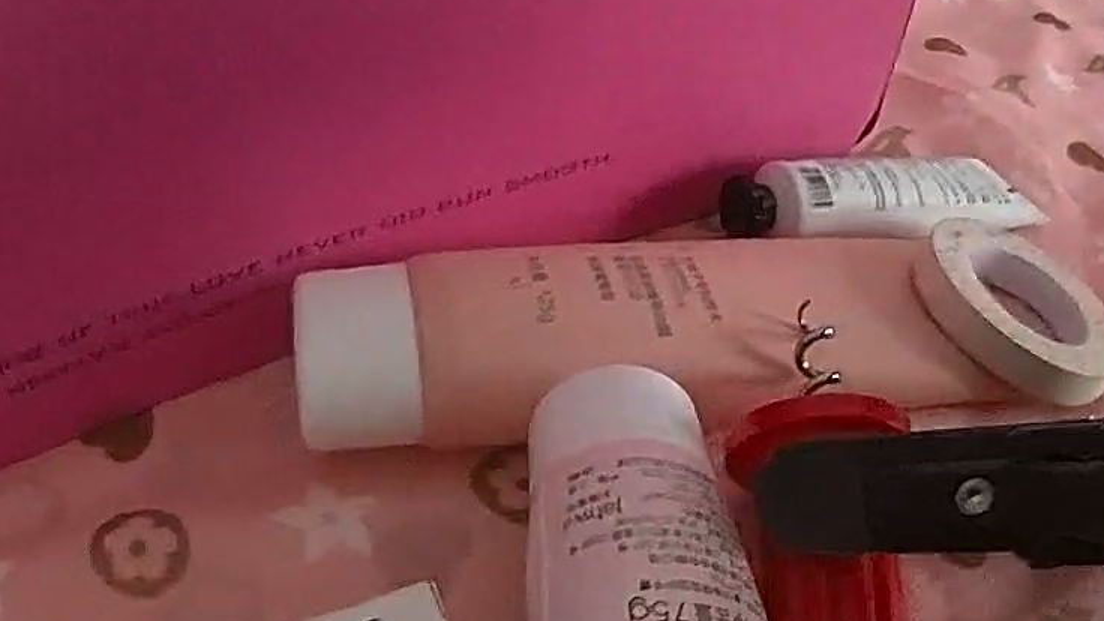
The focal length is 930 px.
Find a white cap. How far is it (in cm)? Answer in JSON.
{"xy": [351, 318], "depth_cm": 16.8}
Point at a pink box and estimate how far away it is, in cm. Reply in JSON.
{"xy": [126, 41], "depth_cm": 12.5}
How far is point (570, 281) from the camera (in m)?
0.18
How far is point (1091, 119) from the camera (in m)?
0.31
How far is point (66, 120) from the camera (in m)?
0.13
